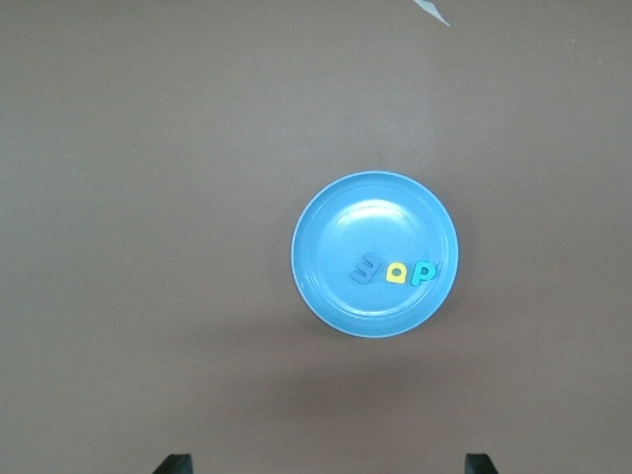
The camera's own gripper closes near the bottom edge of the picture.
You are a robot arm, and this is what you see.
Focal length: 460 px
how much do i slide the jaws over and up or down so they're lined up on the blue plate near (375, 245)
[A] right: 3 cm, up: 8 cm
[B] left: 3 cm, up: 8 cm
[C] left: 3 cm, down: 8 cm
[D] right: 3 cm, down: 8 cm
A
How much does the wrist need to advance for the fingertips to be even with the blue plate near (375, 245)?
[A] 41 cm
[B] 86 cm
A
